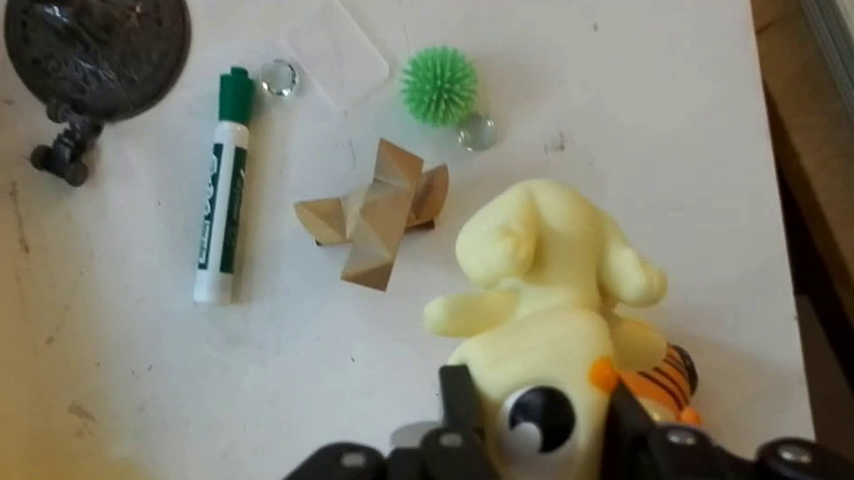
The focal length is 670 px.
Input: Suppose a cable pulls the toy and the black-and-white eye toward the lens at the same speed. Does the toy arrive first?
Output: no
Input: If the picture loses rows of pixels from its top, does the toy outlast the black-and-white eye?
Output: no
